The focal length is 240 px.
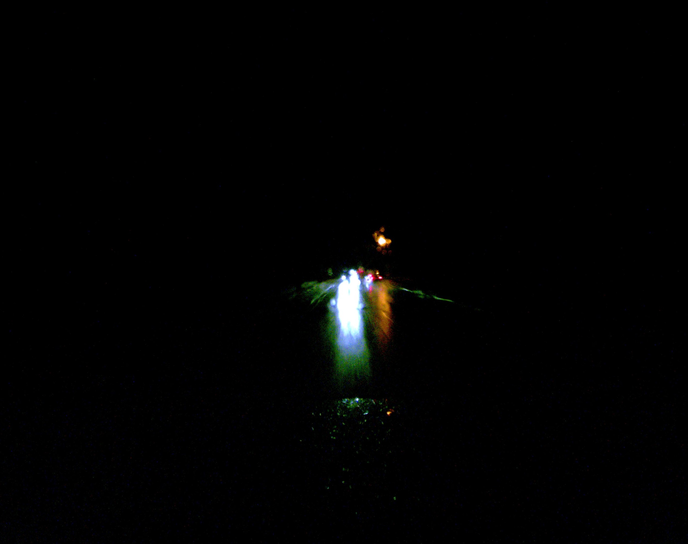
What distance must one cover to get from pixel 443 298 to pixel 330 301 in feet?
20.2

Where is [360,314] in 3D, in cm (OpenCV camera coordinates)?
(59, 155, 933)

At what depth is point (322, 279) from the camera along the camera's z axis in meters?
38.3

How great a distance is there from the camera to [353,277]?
3976 centimetres

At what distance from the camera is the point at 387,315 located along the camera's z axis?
9.22 metres

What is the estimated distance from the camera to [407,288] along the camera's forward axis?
20.0m

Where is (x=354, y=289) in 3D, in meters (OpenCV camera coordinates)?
(0.85, 1.36, 22.48)

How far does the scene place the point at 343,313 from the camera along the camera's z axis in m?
10.2

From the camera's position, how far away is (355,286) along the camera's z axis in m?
26.6

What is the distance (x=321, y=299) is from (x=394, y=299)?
4.42 metres

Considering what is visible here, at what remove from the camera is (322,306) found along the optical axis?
12308 millimetres

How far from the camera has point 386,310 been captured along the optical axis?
33.4 ft

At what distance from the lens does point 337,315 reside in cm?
967

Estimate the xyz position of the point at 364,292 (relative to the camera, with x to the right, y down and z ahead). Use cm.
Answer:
(150, 139, 1944)

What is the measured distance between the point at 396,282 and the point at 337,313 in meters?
19.8

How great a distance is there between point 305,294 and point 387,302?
7.20m

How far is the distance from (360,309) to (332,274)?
43.9 metres

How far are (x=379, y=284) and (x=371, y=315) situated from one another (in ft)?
52.5
